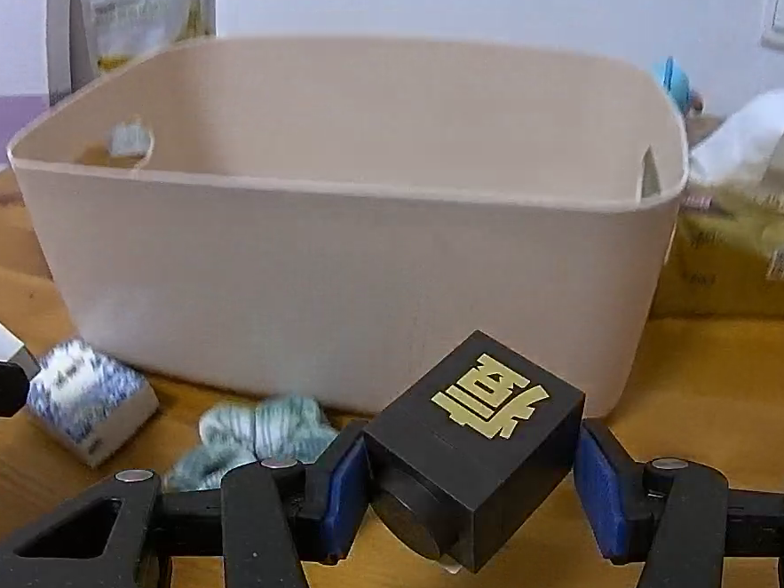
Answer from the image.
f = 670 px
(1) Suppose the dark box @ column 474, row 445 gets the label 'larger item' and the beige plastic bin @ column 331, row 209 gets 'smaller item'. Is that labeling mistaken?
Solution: Yes.
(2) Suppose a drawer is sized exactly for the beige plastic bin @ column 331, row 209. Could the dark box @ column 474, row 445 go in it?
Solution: Yes.
